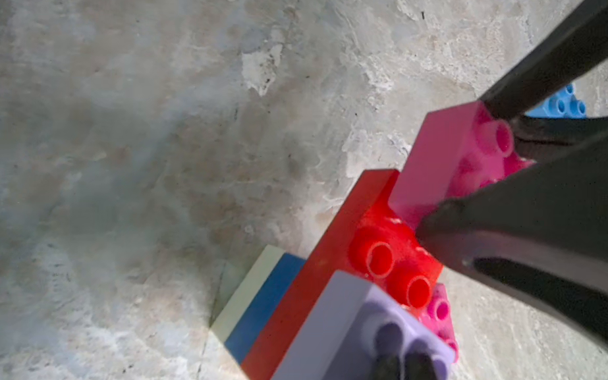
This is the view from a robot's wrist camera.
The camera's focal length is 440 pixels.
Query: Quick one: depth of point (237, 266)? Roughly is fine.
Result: about 7 in
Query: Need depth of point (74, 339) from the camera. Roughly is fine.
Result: about 6 in
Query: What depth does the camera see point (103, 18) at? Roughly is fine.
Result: about 6 in
